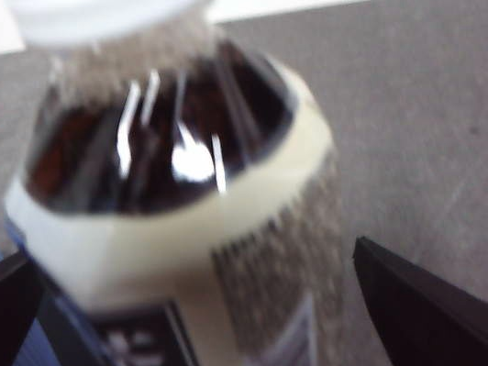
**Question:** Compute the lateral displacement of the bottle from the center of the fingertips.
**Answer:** About 7 millimeters to the left.

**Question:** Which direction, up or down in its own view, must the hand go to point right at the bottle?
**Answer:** Up in the wrist-cam view.

